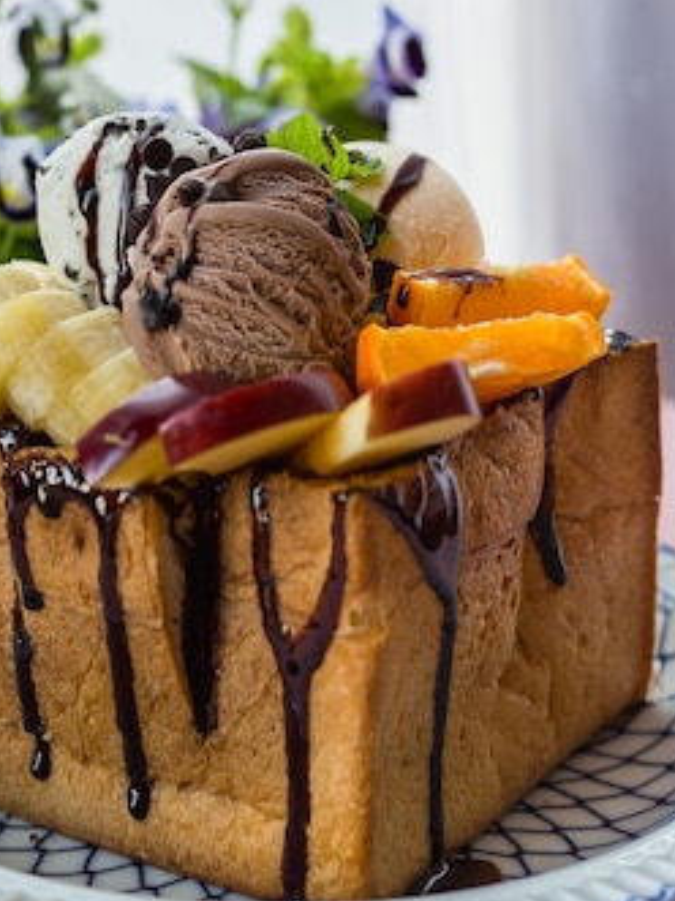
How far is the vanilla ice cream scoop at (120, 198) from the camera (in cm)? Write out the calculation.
Edges: (176, 114), (56, 273)
Actual span ~ 4.9 cm
Span in the image = sqrt((176 - 56)**2 + (273 - 114)**2) = 199 px
Focal length ~ 3320 px
Distance from the camera = focal length * actual span / span in the image = 3320 * 4.9 / 199 = 81.7 cm
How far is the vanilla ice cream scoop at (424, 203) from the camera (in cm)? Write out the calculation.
Edges: (353, 146), (483, 262)
Actual span ~ 4.4 cm
Span in the image = sqrt((483 - 353)**2 + (262 - 146)**2) = 174 px
Distance from the camera = focal length * actual span / span in the image = 3320 * 4.4 / 174 = 84.0 cm
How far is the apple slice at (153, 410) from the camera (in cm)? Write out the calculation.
Edges: (90, 486), (215, 374)
Actual span ~ 3.7 cm
Span in the image = sqrt((215 - 90)**2 + (486 - 374)**2) = 168 px
Distance from the camera = focal length * actual span / span in the image = 3320 * 3.7 / 168 = 73.1 cm
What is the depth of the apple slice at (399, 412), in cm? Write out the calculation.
Edges: (296, 458), (475, 393)
Actual span ~ 4.2 cm
Span in the image = sqrt((475 - 296)**2 + (458 - 393)**2) = 190 px
Distance from the camera = focal length * actual span / span in the image = 3320 * 4.2 / 190 = 73.4 cm
